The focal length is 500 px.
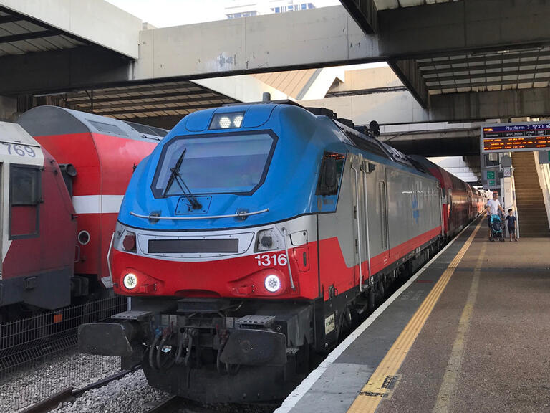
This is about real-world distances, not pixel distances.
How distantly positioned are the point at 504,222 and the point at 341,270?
1785 centimetres

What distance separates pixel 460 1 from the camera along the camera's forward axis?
1168cm

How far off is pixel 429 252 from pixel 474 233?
12791mm

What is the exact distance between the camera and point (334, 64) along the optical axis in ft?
42.8

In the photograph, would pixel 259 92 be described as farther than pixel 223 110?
Yes

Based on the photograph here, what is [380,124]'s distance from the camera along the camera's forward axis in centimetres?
2280

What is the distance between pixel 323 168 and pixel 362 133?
3.07 metres

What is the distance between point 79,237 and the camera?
332 inches

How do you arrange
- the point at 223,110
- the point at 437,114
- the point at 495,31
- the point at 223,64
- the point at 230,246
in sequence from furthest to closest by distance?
1. the point at 437,114
2. the point at 223,64
3. the point at 495,31
4. the point at 223,110
5. the point at 230,246

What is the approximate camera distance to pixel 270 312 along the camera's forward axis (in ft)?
15.6

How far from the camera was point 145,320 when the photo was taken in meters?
4.87

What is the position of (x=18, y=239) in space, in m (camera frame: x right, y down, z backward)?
(-3.52, 0.46, -7.02)

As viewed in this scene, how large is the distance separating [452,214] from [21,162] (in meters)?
16.9

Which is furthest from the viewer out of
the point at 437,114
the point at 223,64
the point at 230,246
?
the point at 437,114

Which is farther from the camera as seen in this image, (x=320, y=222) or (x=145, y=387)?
(x=145, y=387)

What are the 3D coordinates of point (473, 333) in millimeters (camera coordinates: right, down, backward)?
(2410, 1541, -6010)

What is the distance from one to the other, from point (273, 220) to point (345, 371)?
158 cm

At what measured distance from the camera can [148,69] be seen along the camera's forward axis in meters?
14.6

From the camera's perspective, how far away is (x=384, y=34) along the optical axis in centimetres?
1227

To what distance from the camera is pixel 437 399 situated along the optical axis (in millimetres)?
3993

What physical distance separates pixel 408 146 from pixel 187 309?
29748 mm

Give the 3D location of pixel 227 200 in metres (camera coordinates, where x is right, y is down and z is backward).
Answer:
(-0.46, -0.06, -4.94)
